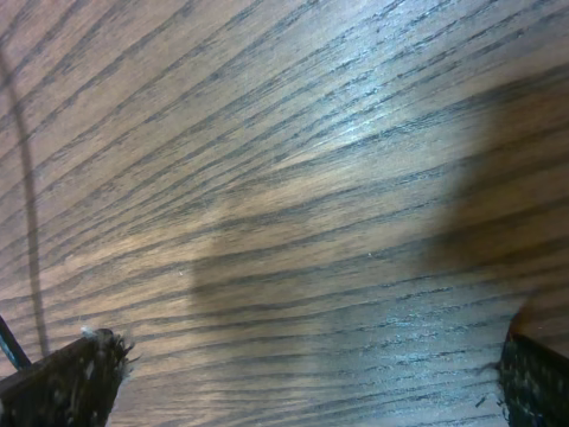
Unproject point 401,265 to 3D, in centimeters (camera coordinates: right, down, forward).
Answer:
(3.0, 1.3, 9.6)

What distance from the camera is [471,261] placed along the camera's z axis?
0.089m

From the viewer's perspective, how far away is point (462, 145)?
0.082m

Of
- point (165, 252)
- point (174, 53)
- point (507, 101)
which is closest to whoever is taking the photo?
point (507, 101)

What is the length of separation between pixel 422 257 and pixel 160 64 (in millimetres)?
86

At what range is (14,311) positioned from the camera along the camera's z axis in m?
0.171

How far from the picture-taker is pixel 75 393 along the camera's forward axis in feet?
0.261

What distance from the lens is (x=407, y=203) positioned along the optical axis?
91mm

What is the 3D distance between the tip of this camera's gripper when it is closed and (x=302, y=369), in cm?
2.8

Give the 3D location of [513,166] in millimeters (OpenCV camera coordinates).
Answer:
(50, -10, 79)

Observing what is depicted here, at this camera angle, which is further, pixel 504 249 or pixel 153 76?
pixel 153 76

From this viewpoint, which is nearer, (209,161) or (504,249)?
(504,249)

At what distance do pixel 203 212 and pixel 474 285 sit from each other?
77 mm

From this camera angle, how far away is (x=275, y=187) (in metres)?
0.104

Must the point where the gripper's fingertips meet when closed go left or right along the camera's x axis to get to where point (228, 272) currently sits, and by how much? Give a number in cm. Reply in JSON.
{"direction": "left", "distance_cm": 2.5}

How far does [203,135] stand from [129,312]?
0.243 feet

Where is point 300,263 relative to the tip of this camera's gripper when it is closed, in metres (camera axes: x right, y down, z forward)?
(-0.003, -0.020, 0.013)

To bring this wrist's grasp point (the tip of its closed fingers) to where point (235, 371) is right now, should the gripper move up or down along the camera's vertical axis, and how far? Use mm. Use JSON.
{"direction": "down", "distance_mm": 19}

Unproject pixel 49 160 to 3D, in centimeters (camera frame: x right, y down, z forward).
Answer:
(-7.9, -1.8, 13.5)

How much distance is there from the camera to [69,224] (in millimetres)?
141

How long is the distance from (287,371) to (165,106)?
0.088 metres

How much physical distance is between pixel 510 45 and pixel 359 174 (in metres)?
0.042

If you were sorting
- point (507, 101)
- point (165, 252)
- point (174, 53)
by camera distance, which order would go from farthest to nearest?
point (165, 252) > point (174, 53) > point (507, 101)

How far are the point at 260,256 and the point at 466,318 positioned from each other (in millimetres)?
58

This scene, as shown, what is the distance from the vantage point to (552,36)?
7.0 cm

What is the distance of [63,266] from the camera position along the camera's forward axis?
149 millimetres
